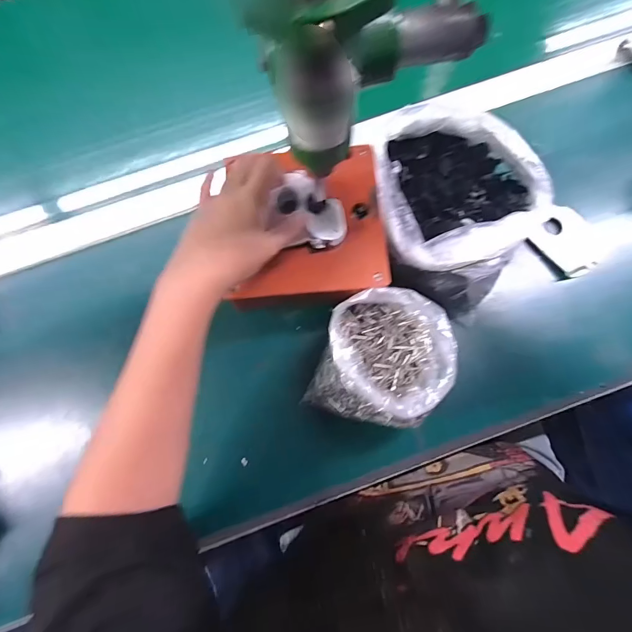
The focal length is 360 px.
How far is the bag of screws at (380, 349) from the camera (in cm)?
33.8
